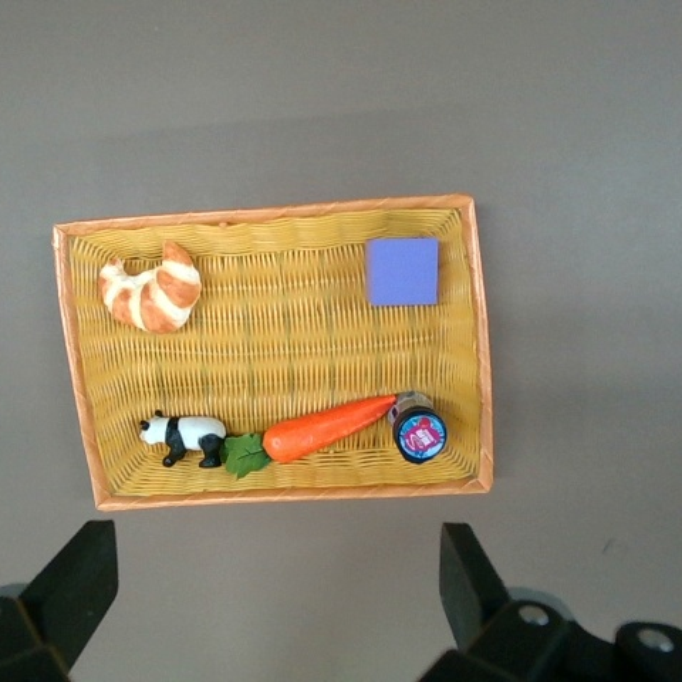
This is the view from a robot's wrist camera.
- From the tips of the fingers, how far is it to the basket located at (284, 340)? Write numbers in words.
- Forty-three centimetres.
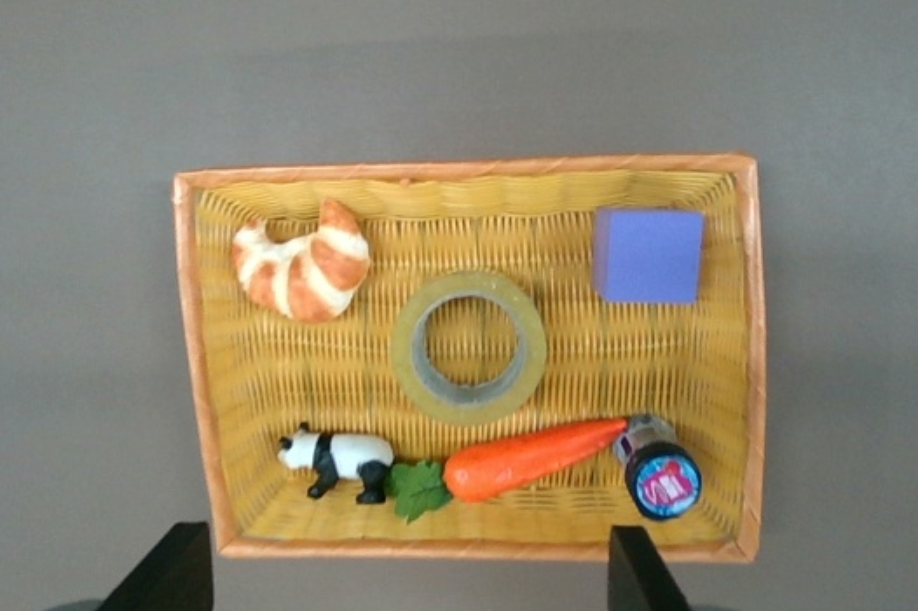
- From the tips of the fingers, how far is it to the basket located at (513, 219)? Write numbers in words.
- Thirty-eight centimetres.
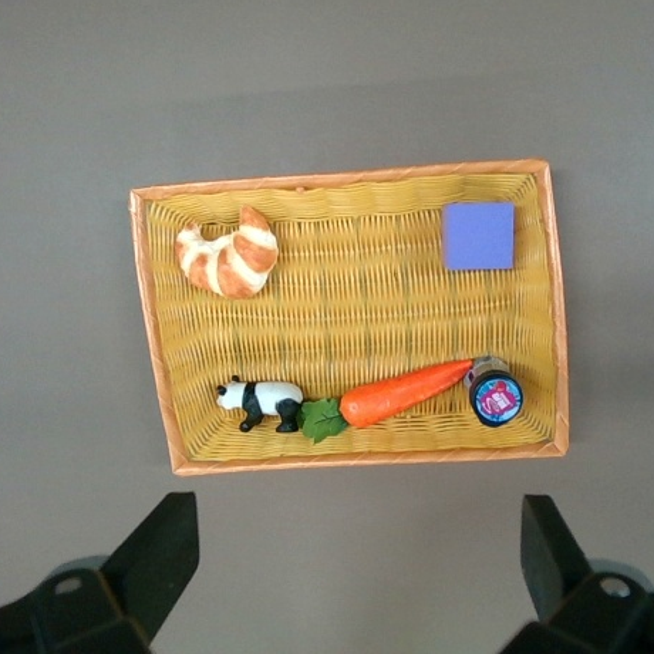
- From the tips of the fingers, how far is it to the basket located at (358, 304)? Write numbers in words.
- Forty-three centimetres.
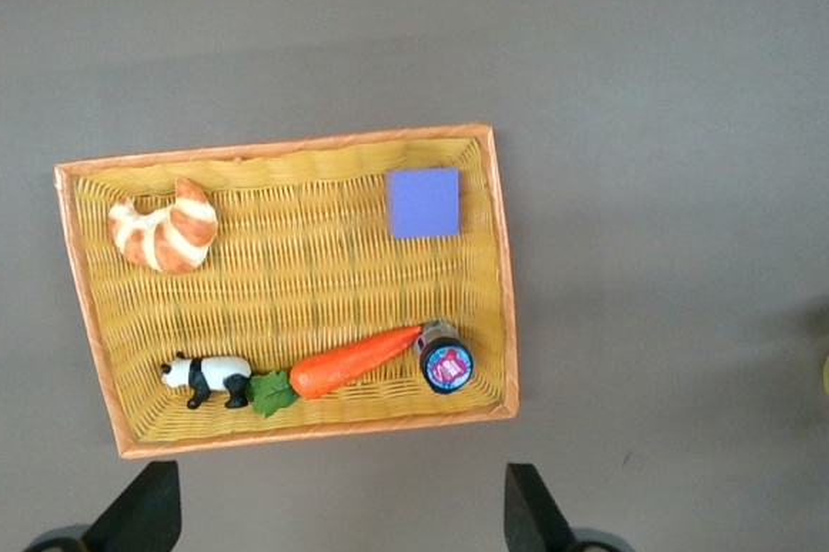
- From the tips of the fingers, how far is it to the basket located at (307, 274)? Write numbers in words.
- Forty-two centimetres.
